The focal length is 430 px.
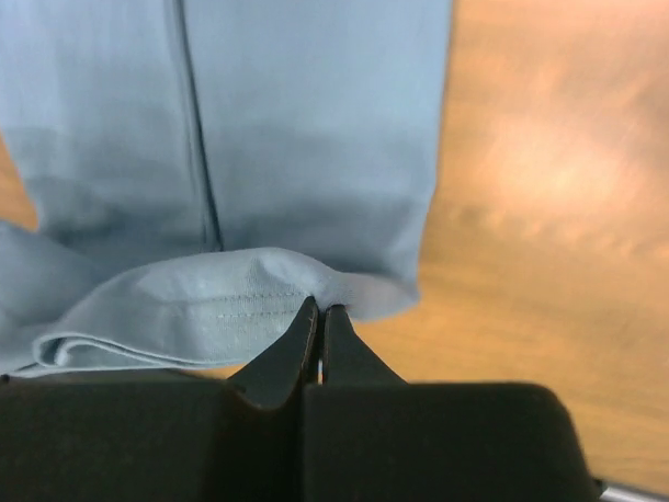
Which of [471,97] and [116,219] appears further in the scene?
[116,219]

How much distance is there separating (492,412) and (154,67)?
0.738 ft

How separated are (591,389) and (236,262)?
0.801 feet

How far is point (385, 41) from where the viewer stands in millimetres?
183

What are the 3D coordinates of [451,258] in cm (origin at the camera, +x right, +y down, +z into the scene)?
(6.6, 0.4, 24.0)

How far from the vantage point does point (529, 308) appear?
0.810 feet

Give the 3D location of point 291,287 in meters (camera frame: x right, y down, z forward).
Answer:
(-0.015, 0.013, 0.151)

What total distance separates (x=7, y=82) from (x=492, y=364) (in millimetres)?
326

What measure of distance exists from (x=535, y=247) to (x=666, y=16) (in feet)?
0.364

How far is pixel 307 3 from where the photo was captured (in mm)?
178

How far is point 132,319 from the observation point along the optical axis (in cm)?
17.1

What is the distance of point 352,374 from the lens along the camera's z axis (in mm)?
83

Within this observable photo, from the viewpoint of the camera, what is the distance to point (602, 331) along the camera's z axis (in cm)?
24.5

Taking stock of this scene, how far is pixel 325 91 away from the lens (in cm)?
19.5

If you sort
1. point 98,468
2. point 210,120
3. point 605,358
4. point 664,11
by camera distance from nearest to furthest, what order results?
point 98,468 → point 664,11 → point 210,120 → point 605,358

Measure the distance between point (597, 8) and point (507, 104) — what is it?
0.047 m

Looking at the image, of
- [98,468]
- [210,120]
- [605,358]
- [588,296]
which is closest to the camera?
[98,468]

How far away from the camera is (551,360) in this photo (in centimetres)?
26.4

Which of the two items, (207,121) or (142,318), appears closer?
(142,318)

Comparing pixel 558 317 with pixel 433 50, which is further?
pixel 558 317

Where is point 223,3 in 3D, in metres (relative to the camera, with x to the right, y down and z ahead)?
(-0.048, -0.107, 0.185)

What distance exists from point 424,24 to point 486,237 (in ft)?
0.361

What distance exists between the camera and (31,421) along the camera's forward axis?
0.033 m
